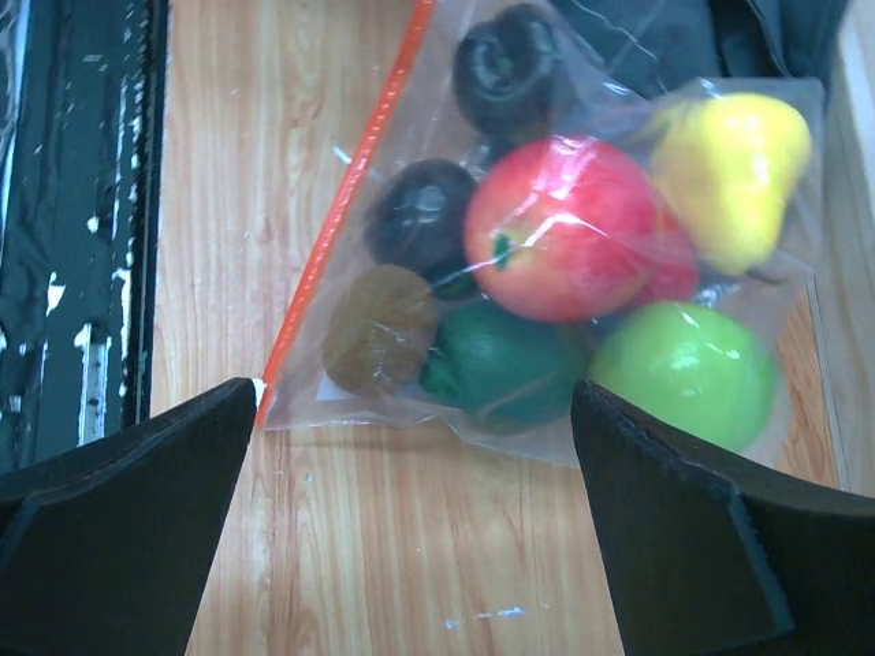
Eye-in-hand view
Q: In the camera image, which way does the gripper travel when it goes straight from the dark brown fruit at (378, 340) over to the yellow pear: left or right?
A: right
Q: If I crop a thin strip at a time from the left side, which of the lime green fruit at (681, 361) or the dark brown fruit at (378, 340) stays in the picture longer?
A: the lime green fruit
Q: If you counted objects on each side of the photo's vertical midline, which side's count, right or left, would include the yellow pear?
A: right
